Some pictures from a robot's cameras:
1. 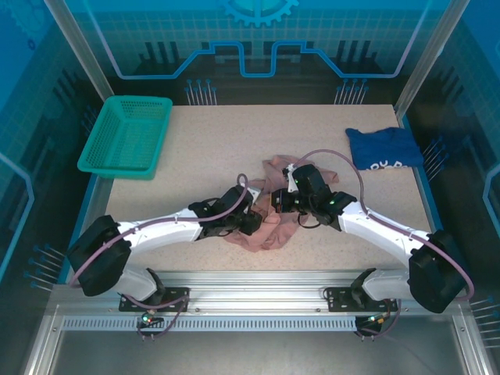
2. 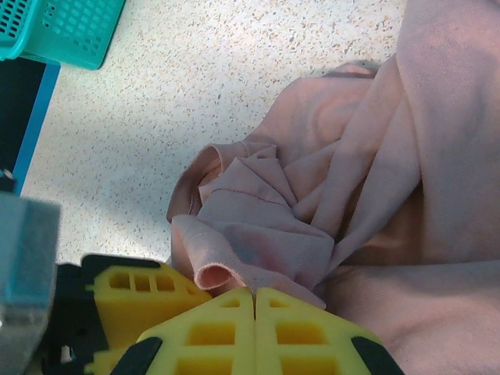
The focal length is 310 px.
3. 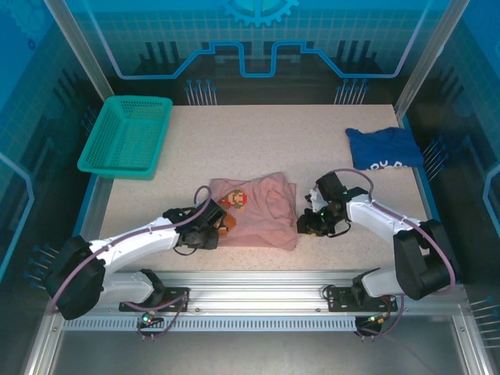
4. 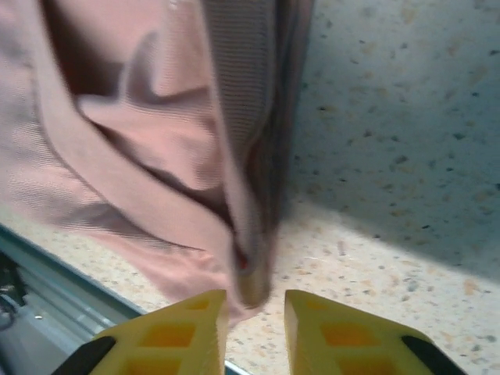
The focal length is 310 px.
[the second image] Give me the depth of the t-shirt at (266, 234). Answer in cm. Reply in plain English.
14.6 cm or so.
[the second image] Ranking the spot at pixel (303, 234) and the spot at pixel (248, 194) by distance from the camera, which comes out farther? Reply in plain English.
The spot at pixel (248, 194) is the more distant one.
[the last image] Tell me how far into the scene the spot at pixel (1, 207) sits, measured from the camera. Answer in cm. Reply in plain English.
I'd estimate 29.8 cm.
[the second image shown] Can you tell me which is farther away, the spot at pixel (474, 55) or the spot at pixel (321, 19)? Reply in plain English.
Farther: the spot at pixel (321, 19)
